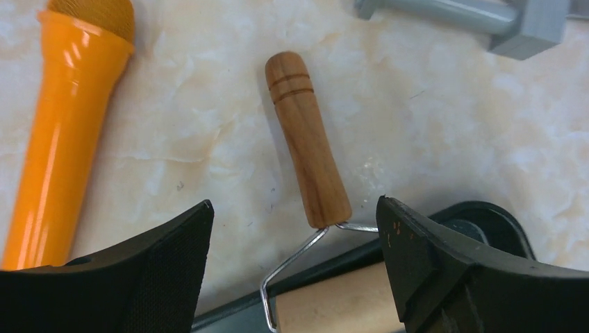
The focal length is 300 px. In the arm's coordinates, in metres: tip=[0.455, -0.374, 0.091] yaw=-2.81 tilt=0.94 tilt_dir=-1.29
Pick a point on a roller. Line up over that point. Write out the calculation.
Roller: pixel (309, 159)
Spot straight below the gripper: (292, 199)
Gap right in the image: about 0.009 m
Gap up in the image: about 0.026 m
Image right, in the arm's axes = (cos(yaw), sin(yaw)) = (cos(-2.81), sin(-2.81)) = (-0.946, -0.326)
Image up, in the arm's axes = (-sin(yaw), cos(yaw)) = (0.326, -0.946)
Move = gap right * image right + gap up * image up = 0.009 * (-0.946, -0.326) + 0.026 * (0.326, -0.946) = (0.000, -0.028) m
Goal = tip + move = (0.455, -0.374) + (0.000, -0.028) = (0.455, -0.402) m
Length of the move = sqrt(0.000^2 + (-0.028)^2) = 0.028 m
Lined up to begin with (within 0.02 m)? 0.028 >= 0.02, so no
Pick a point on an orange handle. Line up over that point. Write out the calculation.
Orange handle: pixel (62, 139)
Spot straight below the gripper: (292, 199)
Gap right in the image: about -0.140 m
Gap up in the image: about 0.036 m
Image right, in the arm's axes = (cos(yaw), sin(yaw)) = (cos(-2.81), sin(-2.81)) = (-0.946, -0.326)
Image up, in the arm's axes = (-sin(yaw), cos(yaw)) = (0.326, -0.946)
Move = gap right * image right + gap up * image up = -0.140 * (-0.946, -0.326) + 0.036 * (0.326, -0.946) = (0.144, 0.012) m
Goal = tip + move = (0.455, -0.374) + (0.144, 0.012) = (0.599, -0.362) m
Length of the move = sqrt(0.144^2 + 0.012^2) = 0.144 m
Lined up to begin with (within 0.02 m)? 0.144 >= 0.02, so no
